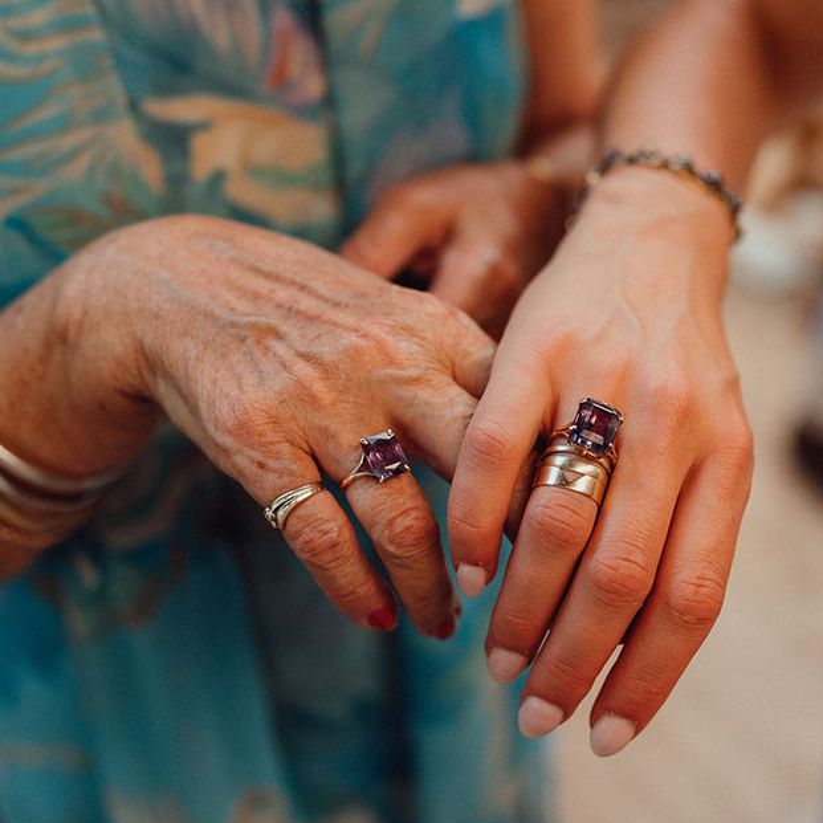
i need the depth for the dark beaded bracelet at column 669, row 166 57.3 centimetres.
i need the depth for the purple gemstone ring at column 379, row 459 46.9 centimetres.
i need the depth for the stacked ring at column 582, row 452 46.4 centimetres.
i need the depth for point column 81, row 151 52.8 centimetres.
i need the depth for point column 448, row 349 49.8 centimetres.
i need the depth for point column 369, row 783 75.4 centimetres.
